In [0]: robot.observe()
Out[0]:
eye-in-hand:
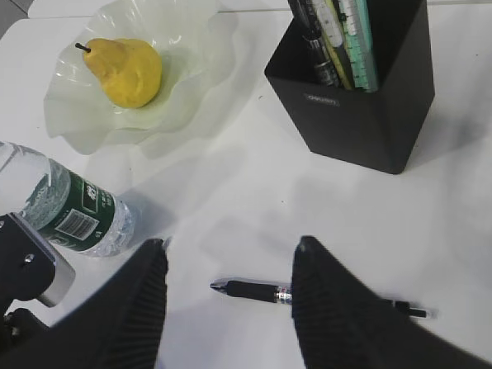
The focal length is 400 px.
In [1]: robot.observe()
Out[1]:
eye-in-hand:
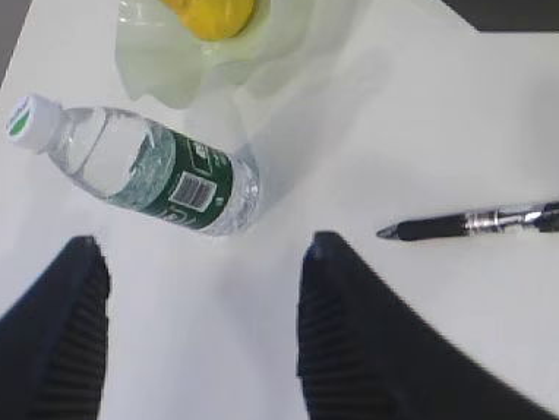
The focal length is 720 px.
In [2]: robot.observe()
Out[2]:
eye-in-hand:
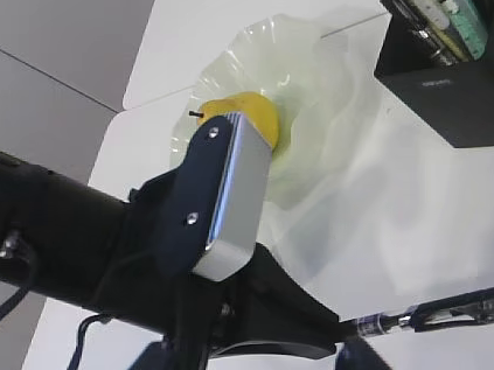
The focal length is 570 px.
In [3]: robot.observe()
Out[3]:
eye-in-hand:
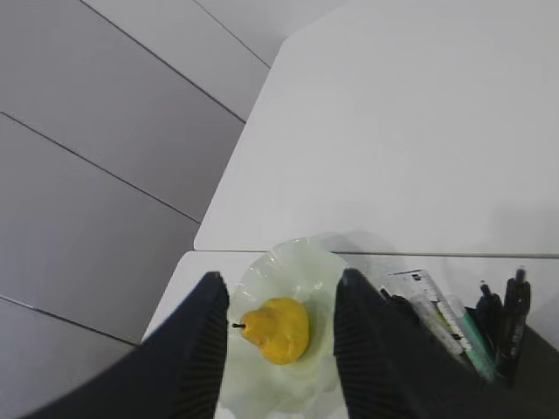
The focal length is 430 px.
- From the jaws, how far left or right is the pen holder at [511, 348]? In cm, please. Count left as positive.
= -13.6
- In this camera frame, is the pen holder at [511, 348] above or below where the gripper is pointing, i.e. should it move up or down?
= down
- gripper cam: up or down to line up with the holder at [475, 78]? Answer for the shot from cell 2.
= up
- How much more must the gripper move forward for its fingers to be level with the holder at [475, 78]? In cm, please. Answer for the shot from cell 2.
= 22.9
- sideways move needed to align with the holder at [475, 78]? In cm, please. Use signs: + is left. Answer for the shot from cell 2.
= -13.1
